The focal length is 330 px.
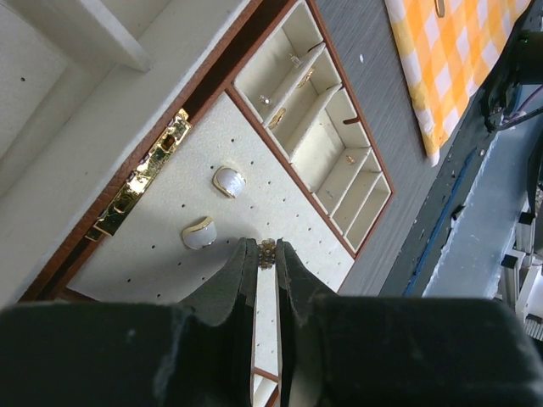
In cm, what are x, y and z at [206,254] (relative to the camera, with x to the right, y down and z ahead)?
(-2.8, 2.1, 14.0)

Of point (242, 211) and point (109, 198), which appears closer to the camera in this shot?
point (109, 198)

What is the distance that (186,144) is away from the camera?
0.400 feet

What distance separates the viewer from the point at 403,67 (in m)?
0.254

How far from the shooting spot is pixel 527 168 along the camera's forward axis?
26.66 inches

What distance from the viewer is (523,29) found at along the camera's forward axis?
0.422 metres

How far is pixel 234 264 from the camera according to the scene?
10.9 centimetres

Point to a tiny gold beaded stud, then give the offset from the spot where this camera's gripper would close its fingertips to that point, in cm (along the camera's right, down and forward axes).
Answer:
(267, 252), offset (0.1, 0.3, 0.1)

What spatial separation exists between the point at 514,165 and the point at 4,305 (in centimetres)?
73.4

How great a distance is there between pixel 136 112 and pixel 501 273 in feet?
2.965

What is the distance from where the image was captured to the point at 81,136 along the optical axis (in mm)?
86

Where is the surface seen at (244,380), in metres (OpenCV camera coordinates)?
(-0.006, 0.035, 0.066)

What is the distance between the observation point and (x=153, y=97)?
2.96 inches

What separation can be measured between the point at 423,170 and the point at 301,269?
27.2 cm

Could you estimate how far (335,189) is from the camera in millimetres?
206

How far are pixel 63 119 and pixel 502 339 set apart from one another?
4.82 inches

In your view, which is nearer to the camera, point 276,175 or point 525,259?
point 276,175

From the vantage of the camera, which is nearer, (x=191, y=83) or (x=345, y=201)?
(x=191, y=83)

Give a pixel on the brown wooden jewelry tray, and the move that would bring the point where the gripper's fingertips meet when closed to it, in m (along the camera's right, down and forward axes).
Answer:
(293, 203), offset (0.014, -0.019, 0.021)
